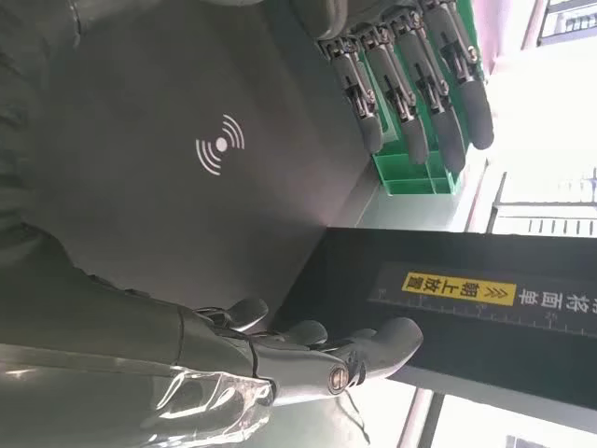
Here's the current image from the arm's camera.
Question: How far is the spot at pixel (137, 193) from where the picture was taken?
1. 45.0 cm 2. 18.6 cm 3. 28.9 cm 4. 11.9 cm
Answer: 3. 28.9 cm

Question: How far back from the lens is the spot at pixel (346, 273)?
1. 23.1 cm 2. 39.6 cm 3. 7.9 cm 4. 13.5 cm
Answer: 2. 39.6 cm

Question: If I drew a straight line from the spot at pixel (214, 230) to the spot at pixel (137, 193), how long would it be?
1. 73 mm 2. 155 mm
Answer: 1. 73 mm

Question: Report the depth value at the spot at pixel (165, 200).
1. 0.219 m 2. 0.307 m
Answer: 2. 0.307 m

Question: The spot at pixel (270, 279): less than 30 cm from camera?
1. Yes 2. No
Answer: 2. No

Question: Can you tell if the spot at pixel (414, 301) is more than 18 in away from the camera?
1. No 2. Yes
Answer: 1. No

